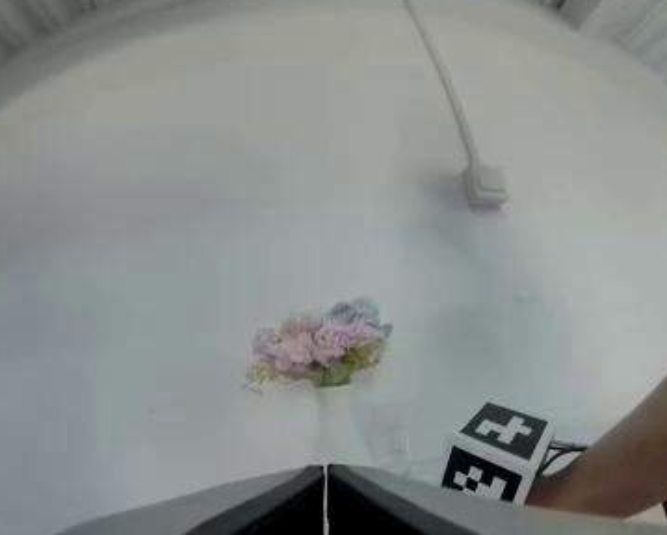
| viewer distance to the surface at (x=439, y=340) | 53.6 centimeters. |
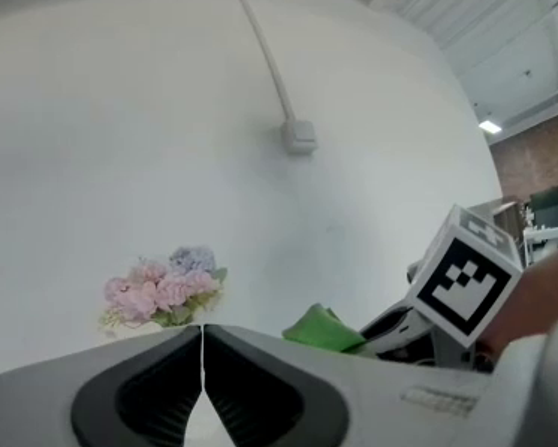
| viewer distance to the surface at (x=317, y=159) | 68.4 centimeters. |
